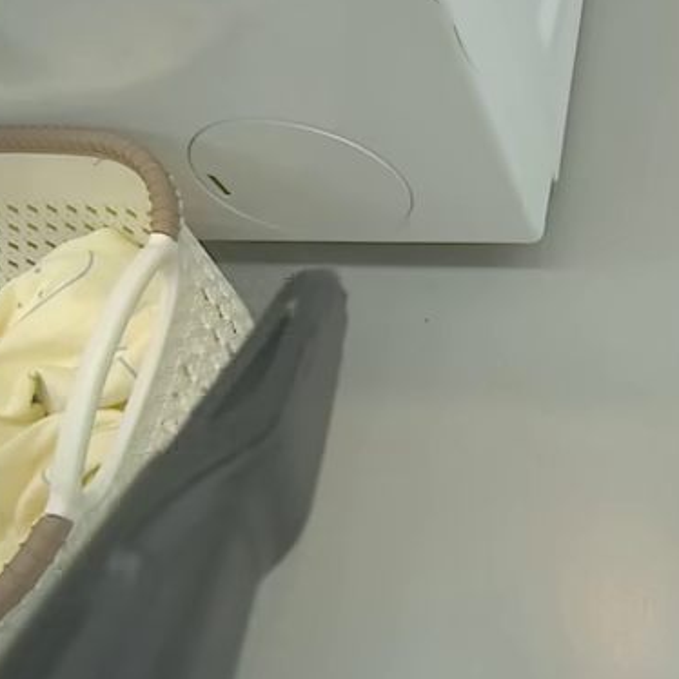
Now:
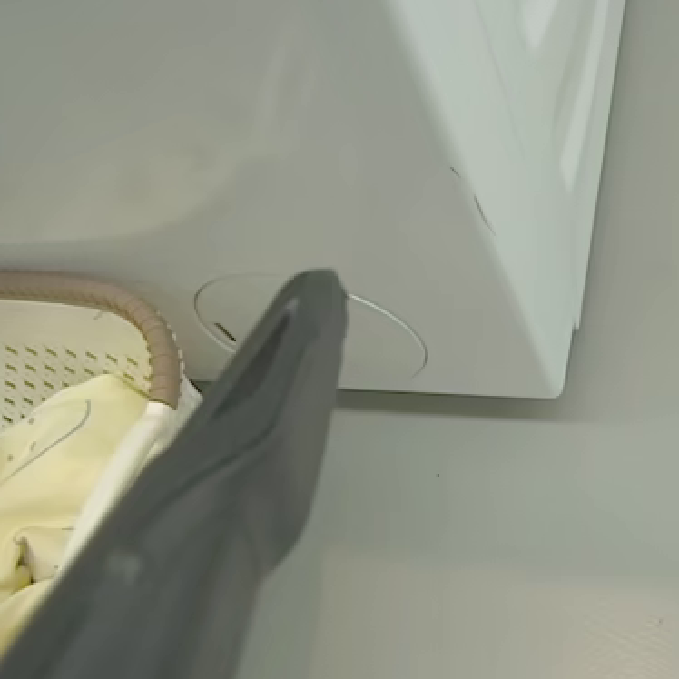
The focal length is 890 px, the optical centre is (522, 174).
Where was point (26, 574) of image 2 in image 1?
[40, 409]
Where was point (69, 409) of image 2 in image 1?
[73, 259]
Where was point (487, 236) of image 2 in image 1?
[466, 75]
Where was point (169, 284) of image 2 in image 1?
[163, 136]
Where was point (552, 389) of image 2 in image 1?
[533, 234]
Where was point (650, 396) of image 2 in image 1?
[625, 243]
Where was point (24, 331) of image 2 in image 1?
[25, 187]
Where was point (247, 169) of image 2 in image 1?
[235, 12]
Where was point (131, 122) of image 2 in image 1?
out of view
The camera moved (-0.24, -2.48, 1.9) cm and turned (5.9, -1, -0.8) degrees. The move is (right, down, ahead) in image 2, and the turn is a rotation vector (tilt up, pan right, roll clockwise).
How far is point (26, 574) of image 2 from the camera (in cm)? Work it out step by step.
Match in image 1: (40, 409)
Lens distortion: too large to triangulate
Estimated depth ≈ 36.0 cm
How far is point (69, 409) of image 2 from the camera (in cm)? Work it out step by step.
Match in image 1: (73, 259)
Lens distortion: small
Without the rotation = (73, 259) rotated by (-5.9, 1, 0.8) degrees = (84, 345)
Parallax in y = 345 − 409 = -64 px
Pixels from centre = 345 − 174 = 171 px
Depth = (focal length × move down − pixels from centre × move ahead) ÷ parallax = (890 × (-2.48) − 171 × 1.9) ÷ (-64) = (-2207.2 − 324.9) ÷ (-64) = -2532.1 ÷ (-64) = 39.6 cm
